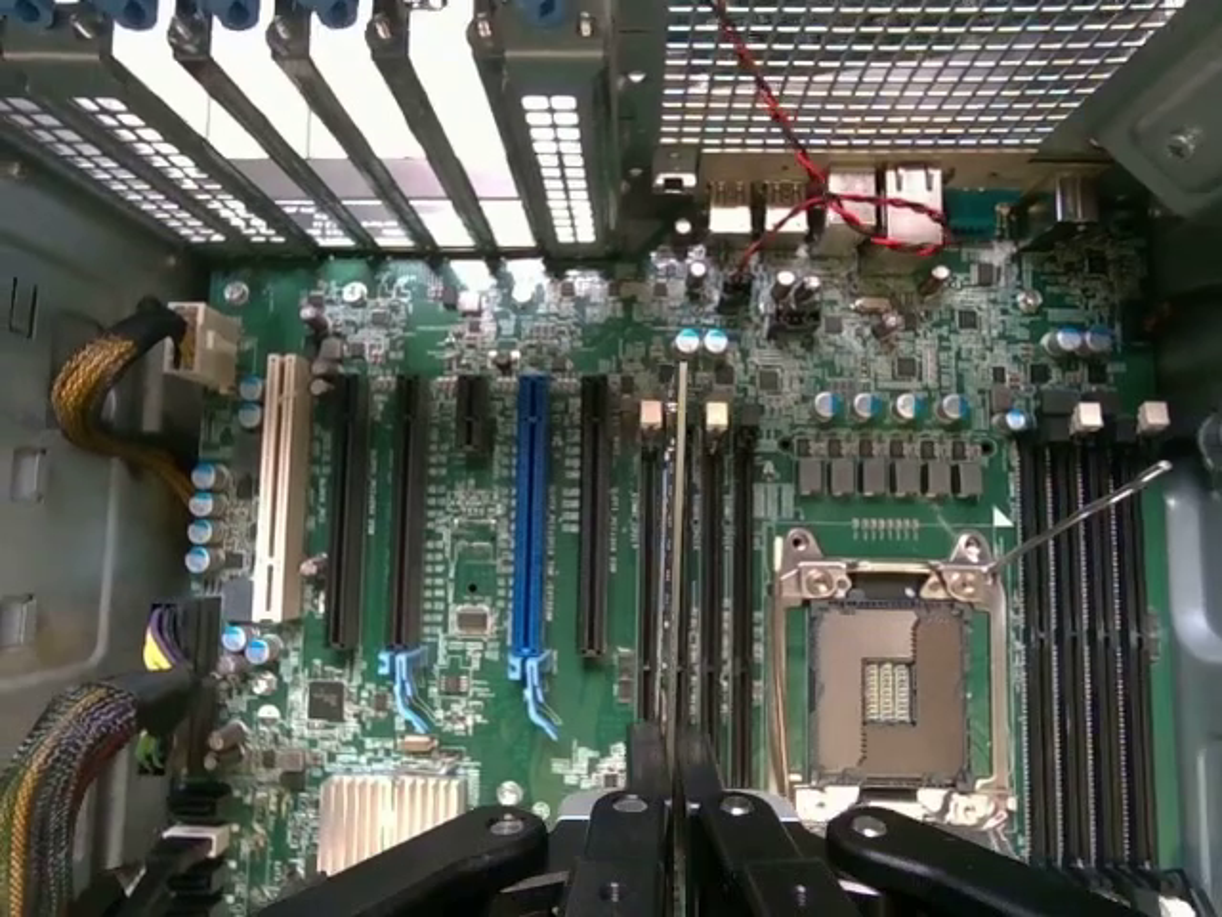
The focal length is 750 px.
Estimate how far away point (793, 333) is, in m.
0.251
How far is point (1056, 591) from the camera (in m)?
0.240
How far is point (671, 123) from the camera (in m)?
0.210
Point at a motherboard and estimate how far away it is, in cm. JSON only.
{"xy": [520, 511], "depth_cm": 24.2}
